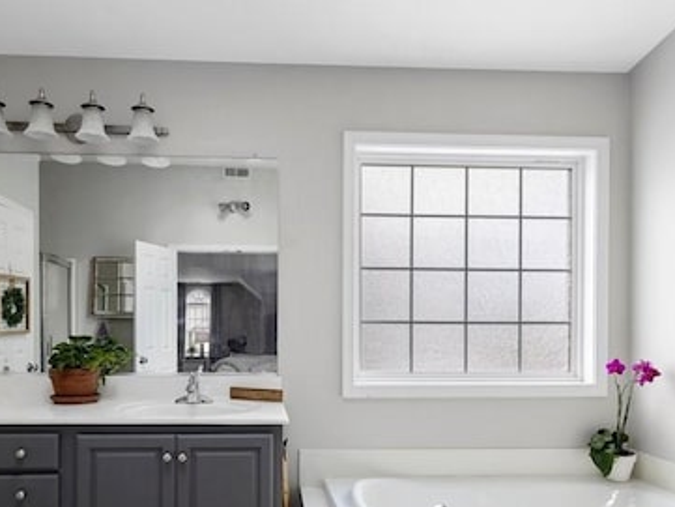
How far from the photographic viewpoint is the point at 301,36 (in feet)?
8.35

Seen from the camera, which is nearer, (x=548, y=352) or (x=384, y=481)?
(x=384, y=481)

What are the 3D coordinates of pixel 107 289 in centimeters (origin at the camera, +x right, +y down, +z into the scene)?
(-106, 16, 256)

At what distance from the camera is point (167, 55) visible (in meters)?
2.65

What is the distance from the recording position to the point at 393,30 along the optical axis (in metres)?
2.53

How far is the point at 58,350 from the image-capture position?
235 cm

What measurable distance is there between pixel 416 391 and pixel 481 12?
163 cm

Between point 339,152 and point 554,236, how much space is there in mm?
1178

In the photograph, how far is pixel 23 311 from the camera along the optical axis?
2.51m

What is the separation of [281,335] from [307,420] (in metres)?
0.41

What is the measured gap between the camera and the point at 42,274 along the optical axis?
254cm

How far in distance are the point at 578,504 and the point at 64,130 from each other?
9.23 ft

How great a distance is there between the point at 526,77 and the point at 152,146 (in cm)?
180

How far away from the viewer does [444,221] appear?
2.97 m

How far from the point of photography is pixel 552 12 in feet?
8.08

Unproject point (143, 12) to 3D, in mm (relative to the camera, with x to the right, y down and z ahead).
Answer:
(-784, -955, 2347)

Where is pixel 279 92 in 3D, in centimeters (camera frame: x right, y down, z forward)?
(-28, -74, 277)

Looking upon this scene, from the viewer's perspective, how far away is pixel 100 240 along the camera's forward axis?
259 cm

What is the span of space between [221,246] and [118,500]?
3.89ft
